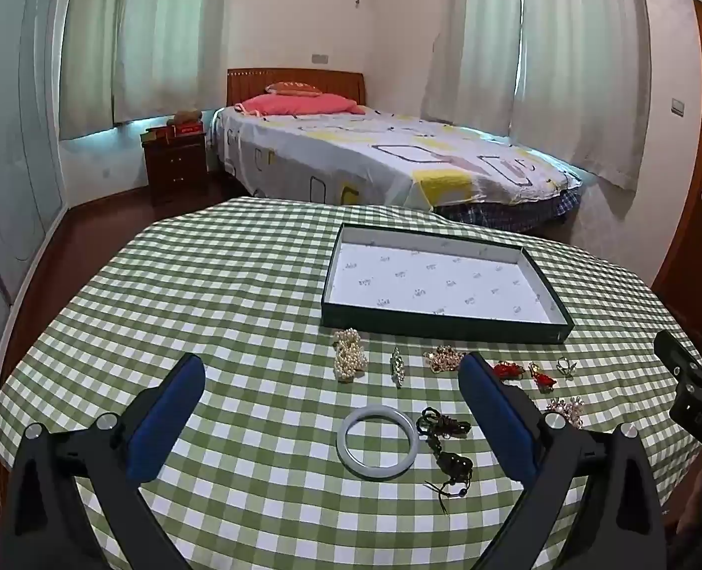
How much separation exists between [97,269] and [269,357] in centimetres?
148.3

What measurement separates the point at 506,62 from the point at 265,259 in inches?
77.44

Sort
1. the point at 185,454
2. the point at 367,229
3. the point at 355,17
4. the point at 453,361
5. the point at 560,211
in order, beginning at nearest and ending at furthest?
1. the point at 185,454
2. the point at 453,361
3. the point at 367,229
4. the point at 560,211
5. the point at 355,17

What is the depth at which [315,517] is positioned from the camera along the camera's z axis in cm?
17.5

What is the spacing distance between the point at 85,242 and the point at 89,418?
1.838 meters

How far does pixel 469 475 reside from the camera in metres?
0.207

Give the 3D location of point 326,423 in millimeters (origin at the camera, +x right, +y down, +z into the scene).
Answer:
(-20, 120, 245)

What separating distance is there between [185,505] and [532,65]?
220.0 cm

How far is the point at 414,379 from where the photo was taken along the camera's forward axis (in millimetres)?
293

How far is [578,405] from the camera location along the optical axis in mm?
258

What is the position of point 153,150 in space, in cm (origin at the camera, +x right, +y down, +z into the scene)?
(-130.0, -88.0, 157.6)

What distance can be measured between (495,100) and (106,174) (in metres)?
2.839

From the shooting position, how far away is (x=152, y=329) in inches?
12.02

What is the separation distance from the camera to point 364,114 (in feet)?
6.935

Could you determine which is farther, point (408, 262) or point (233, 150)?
point (233, 150)

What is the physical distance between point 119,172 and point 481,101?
2679 millimetres

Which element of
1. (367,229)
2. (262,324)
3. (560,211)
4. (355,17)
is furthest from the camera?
(355,17)

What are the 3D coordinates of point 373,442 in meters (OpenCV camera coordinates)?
(0.021, 0.133, 0.234)

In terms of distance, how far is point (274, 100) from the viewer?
1.858m

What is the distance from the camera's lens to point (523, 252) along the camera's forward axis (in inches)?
18.89

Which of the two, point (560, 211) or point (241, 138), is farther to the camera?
point (241, 138)

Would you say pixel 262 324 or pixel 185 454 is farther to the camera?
pixel 262 324

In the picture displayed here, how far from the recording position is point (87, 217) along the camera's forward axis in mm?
1610
